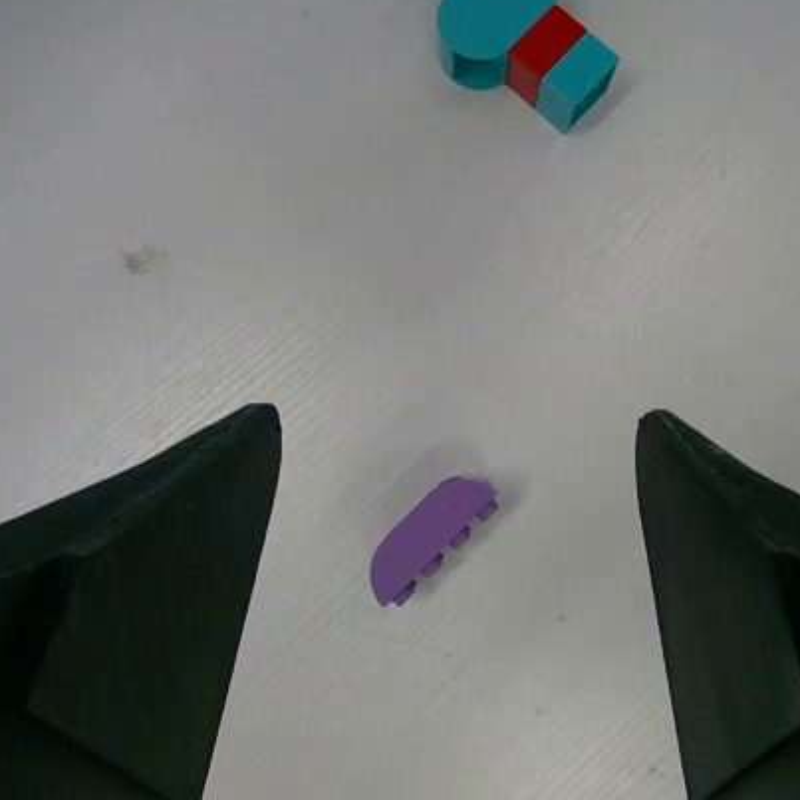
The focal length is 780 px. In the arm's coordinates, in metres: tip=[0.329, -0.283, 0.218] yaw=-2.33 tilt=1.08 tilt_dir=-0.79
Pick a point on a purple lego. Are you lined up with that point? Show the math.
Purple lego: at (411, 552)
Spot straight below the gripper: (447, 461)
Offset right in the image ≈ -0.013 m
Offset up in the image ≈ -0.037 m
Image right, in the arm's axes = (cos(yaw), sin(yaw)) = (cos(-2.33), sin(-2.33)) = (-0.688, -0.725)
Image up, in the arm's axes = (-sin(yaw), cos(yaw)) = (0.725, -0.688)
Move = offset right × image right + offset up × image up = -0.013 × (-0.688, -0.725) + (-0.037) × (0.725, -0.688) = (-0.018, 0.035) m
Target = tip + move = (0.329, -0.283) + (-0.018, 0.035) = (0.311, -0.248) m
Length of the move = √((-0.018)² + 0.035²) = 0.039 m
Lined up (within 0.02 m)? 0.039 ≥ 0.02, so no
